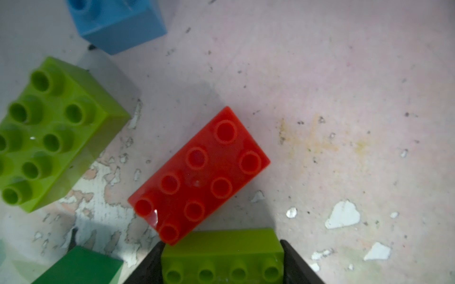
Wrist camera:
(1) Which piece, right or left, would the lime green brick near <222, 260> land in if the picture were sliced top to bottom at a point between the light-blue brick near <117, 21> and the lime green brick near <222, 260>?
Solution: right
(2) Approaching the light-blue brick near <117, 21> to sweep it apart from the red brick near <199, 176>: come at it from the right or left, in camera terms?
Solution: right
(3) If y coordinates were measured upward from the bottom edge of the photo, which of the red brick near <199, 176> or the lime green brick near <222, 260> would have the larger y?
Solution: the red brick
